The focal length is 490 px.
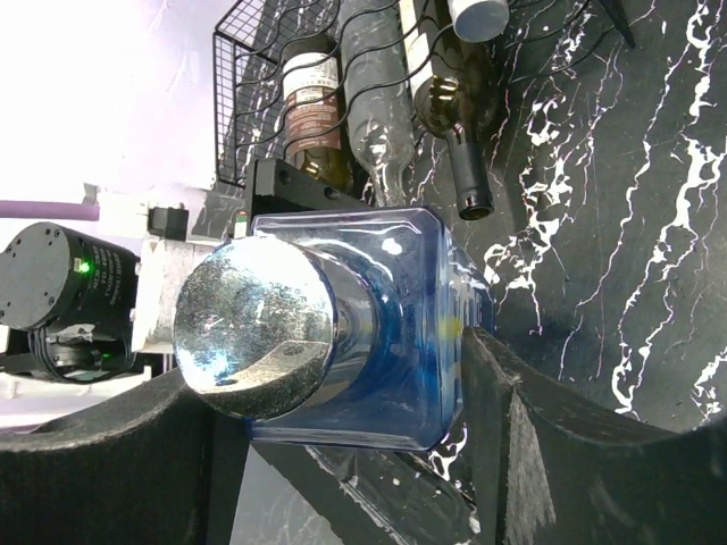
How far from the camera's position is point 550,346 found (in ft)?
1.27

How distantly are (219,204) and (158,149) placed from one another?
247 millimetres

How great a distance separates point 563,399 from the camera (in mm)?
87

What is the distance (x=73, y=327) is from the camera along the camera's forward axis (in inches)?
10.15

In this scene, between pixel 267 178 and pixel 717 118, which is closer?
pixel 267 178

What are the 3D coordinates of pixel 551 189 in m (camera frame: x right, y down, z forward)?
(0.159, -0.071, 0.409)

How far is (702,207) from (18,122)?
81.1 cm

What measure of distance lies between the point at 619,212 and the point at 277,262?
1.152 ft

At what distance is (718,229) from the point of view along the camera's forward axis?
1.044ft

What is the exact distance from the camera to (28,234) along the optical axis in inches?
10.19

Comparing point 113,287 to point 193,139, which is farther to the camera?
point 193,139

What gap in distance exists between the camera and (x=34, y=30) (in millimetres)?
673

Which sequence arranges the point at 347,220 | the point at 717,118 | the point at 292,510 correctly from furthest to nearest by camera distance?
the point at 292,510, the point at 717,118, the point at 347,220

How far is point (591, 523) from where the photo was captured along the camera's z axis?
60 millimetres

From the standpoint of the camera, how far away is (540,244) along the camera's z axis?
40.8 cm

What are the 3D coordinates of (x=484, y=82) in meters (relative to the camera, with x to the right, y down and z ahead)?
(0.102, -0.160, 0.409)

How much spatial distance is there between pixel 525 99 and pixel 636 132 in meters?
0.11

